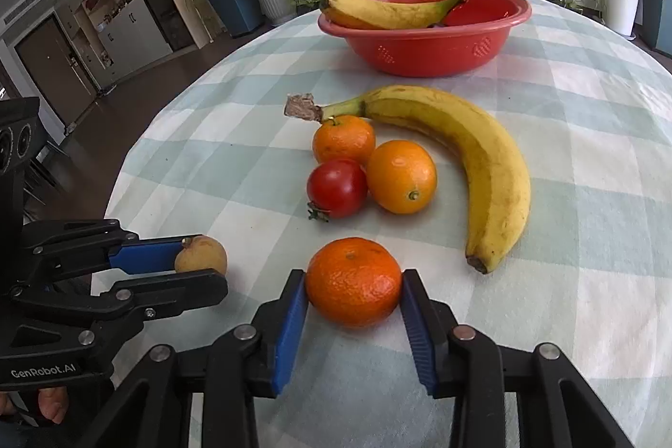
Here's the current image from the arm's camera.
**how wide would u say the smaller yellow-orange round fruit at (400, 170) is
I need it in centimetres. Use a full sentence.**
To fit around the smaller yellow-orange round fruit at (400, 170), the fingers should spread 3.3 centimetres.

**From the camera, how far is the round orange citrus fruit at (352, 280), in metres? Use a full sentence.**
The z-distance from the camera to the round orange citrus fruit at (352, 280) is 0.102 metres.

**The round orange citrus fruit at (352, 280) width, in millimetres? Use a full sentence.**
The true width of the round orange citrus fruit at (352, 280) is 35 millimetres.

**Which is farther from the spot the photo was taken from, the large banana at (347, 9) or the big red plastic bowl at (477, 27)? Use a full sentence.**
Seen from the camera, of the large banana at (347, 9) and the big red plastic bowl at (477, 27) the further one is the large banana.

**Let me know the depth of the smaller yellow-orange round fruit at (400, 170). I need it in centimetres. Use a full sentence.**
From the lens, the smaller yellow-orange round fruit at (400, 170) is about 13.1 centimetres away.

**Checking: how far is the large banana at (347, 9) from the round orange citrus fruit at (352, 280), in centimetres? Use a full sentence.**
A string stretched from the large banana at (347, 9) to the round orange citrus fruit at (352, 280) would measure 20.8 centimetres.

